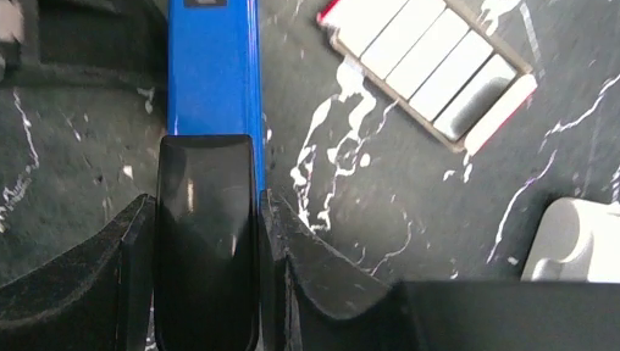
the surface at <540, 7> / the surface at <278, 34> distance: 10.2 cm
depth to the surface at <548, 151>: 23.3 cm
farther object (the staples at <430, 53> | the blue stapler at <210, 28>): The staples
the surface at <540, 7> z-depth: 21.5 cm
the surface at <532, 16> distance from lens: 21.6 cm
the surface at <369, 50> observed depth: 20.5 cm
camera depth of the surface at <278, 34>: 20.5 cm
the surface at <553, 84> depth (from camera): 22.5 cm
